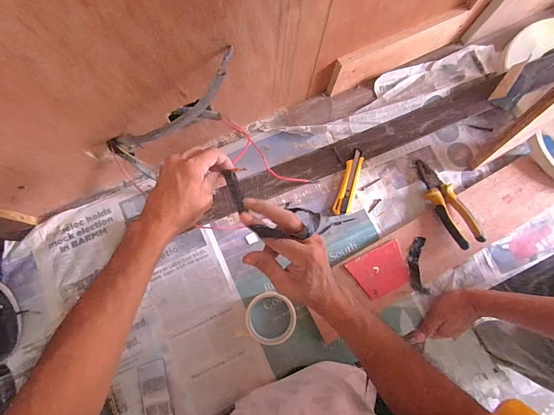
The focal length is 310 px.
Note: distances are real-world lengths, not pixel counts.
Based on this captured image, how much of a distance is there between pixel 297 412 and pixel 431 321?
0.38 meters

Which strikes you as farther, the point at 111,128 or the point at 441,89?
the point at 441,89

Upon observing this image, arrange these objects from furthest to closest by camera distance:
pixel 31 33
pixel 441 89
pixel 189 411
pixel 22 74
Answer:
pixel 441 89, pixel 189 411, pixel 22 74, pixel 31 33

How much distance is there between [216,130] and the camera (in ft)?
2.10

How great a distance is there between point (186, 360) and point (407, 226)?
1.598 ft

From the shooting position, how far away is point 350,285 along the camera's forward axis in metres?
0.58

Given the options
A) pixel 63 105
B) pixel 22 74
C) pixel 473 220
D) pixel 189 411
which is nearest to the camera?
pixel 22 74

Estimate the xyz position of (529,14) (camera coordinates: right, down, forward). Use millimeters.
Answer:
(547, -421, 708)

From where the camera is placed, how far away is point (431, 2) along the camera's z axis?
1.835 ft

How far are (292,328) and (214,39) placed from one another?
47.8cm

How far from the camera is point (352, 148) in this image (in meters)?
0.65

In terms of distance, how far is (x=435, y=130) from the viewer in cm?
66.9

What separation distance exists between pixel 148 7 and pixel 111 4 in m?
0.04

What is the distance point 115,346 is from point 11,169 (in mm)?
325

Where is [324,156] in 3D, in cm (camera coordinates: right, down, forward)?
(9.7, -10.5, 65.0)

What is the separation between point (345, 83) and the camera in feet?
2.13

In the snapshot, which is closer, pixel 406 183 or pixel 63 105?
pixel 63 105

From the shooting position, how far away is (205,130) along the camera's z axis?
0.61 m

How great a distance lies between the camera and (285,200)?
24.72 inches

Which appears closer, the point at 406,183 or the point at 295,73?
the point at 295,73

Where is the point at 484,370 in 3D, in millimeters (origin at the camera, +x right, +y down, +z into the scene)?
(562, 443, 879)

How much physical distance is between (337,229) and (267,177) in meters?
0.17

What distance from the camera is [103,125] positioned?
1.460 ft
